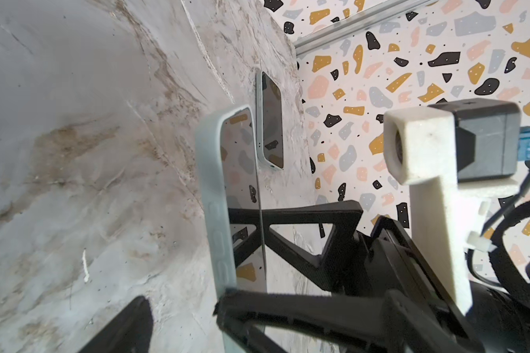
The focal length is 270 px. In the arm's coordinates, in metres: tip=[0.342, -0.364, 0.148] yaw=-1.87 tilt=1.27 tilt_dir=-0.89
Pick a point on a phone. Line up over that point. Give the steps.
Phone: pixel (269, 129)
Spot straight below the gripper: (55, 311)
Error right in the picture ≈ 0.229 m
Error up in the picture ≈ 0.231 m
Picture right, in the arm's axes = (cos(yaw), sin(yaw)) = (cos(-1.87), sin(-1.87)) = (-0.295, -0.956)
Picture up, in the arm's axes = (-sin(yaw), cos(yaw)) = (0.956, -0.295)
Move = error right × picture right + error up × picture up = 0.229 × (-0.295, -0.956) + 0.231 × (0.956, -0.295) = (0.153, -0.287) m
Goal = tip + move = (0.342, -0.364) + (0.153, -0.287) = (0.495, -0.651) m
Distance to move = √(0.153² + (-0.287)²) = 0.325 m
Lined up to begin with (within 0.02 m)? 0.325 ≥ 0.02, so no
